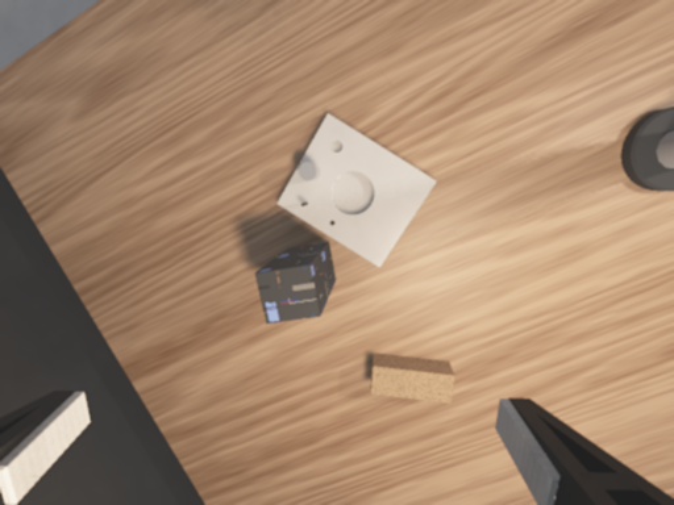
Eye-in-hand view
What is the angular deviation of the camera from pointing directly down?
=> Around 13°
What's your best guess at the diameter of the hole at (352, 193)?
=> Around 2.1 inches
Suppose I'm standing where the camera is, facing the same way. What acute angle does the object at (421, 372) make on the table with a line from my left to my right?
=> Around 4°
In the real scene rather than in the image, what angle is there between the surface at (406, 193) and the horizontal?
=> Around 0°
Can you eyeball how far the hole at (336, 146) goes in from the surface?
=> Around 0.3 inches
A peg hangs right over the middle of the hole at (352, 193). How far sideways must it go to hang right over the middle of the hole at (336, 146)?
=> Around 2.3 inches
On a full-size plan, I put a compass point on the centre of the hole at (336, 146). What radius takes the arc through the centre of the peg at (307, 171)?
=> Around 1.7 inches
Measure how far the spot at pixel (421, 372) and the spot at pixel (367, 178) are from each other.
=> Around 9.8 inches
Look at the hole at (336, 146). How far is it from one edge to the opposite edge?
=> Around 0.6 inches
